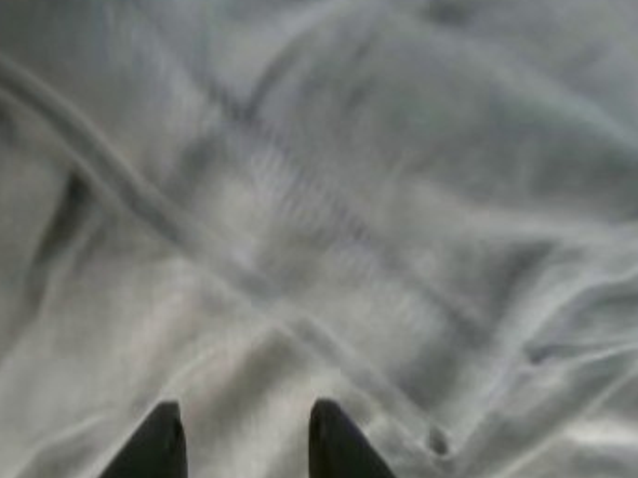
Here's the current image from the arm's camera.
Q1. Could you estimate how far point (x=66, y=389) is from the camera in cm?
A1. 12.2

Q2. Could you estimate how far point (x=69, y=305) is from the camera in cm?
A2. 11.6

Q3. Could you estimate how far point (x=209, y=281) is from the camera in cm?
A3. 12.4

Q4. Could you estimate how far point (x=395, y=239) is from the camera in cm?
A4. 13.4

Q5. Could you estimate how far point (x=460, y=385) is from the camera in cm?
A5. 15.3

Q6. Could you estimate how far point (x=598, y=15) is from the camera in cm?
A6. 13.0

Q7. What is the distance between the camera and point (x=287, y=6) in cm?
A7. 11.0

